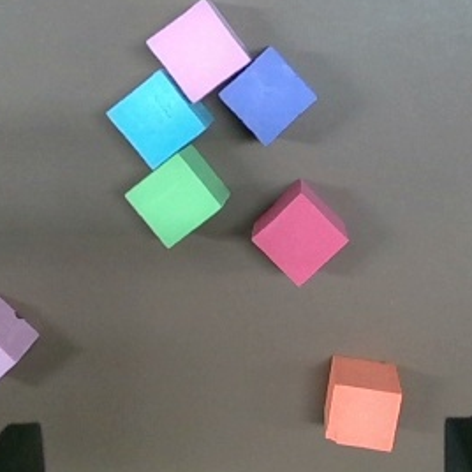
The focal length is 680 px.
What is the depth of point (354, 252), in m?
0.642
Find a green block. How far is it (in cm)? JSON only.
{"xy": [184, 194], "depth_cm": 57.3}
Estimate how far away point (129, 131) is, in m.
0.565
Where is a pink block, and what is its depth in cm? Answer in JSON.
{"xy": [199, 50], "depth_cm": 54.9}
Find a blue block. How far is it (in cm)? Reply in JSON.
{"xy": [155, 117], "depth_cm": 56.2}
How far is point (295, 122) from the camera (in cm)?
61.8
